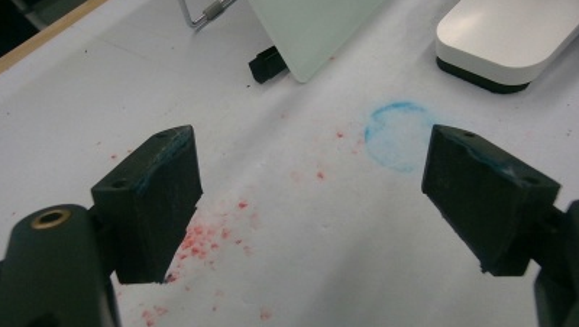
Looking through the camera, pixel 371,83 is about 8 in away.
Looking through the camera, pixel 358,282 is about 5 in away.
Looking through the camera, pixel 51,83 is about 12 in away.
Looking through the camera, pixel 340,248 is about 6 in away.
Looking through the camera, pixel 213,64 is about 10 in away.
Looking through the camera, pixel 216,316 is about 6 in away.
